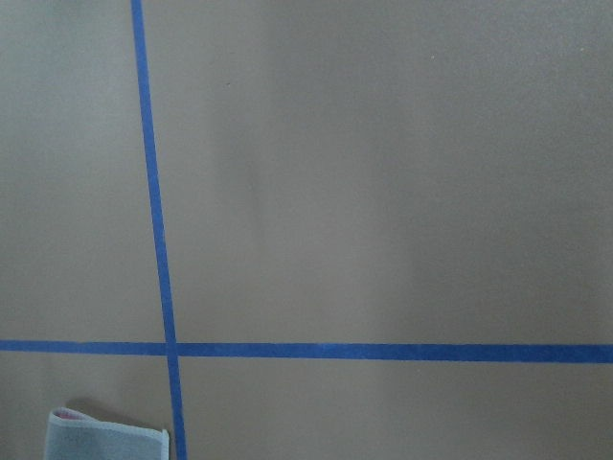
[request] Tell me the distance between the camera and the spot at pixel (204, 67). (in cm) Format: JSON
[reply] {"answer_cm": 31.8}
[request] how far apart the spot at pixel (204, 67) and the spot at pixel (267, 177)
(in cm) Format: JSON
[reply] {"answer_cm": 9.5}
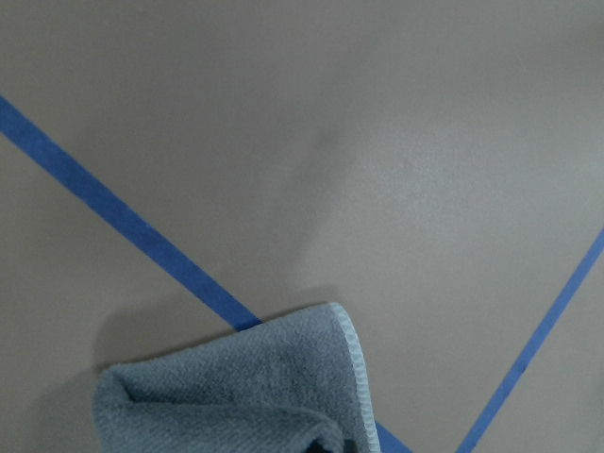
[request] Tell me the distance between the camera and the spot at pixel (476, 296). (in cm) Format: JSON
[reply] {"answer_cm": 24.5}
[request] how far apart the spot at pixel (244, 58) and the spot at pixel (378, 232)
(in cm) Format: JSON
[reply] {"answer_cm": 10.4}
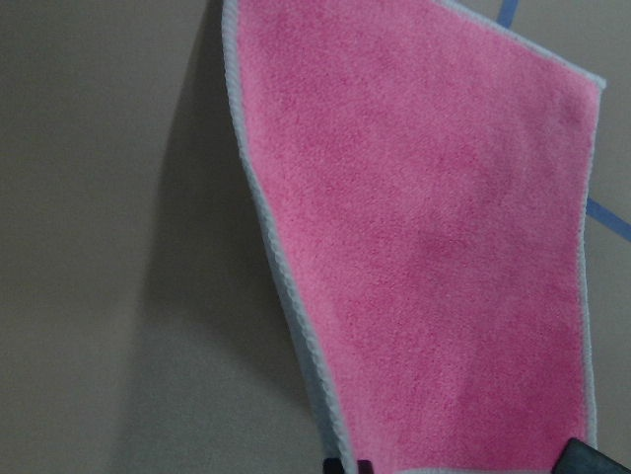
[request] Tell me the distance between the camera and the spot at pixel (400, 77). (in cm) Format: JSON
[reply] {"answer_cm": 22.7}
[request] how far apart the spot at pixel (53, 392) and the spot at pixel (122, 429)
(in cm) Format: JSON
[reply] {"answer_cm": 3.2}
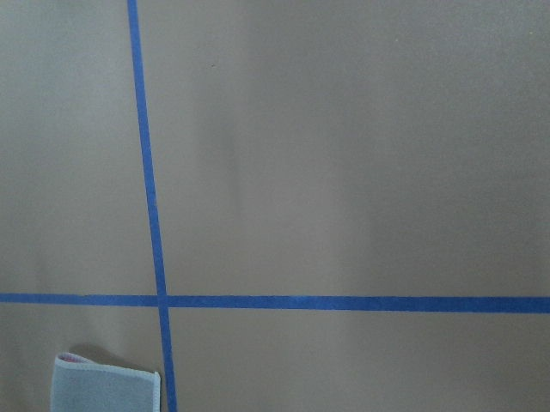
[request] Tell me the distance between the camera and the spot at pixel (381, 313). (in cm) Format: JSON
[reply] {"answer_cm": 26.9}
[request] how far apart the spot at pixel (64, 23) and the spot at pixel (276, 302)
(in cm) Format: JSON
[reply] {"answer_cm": 32.6}
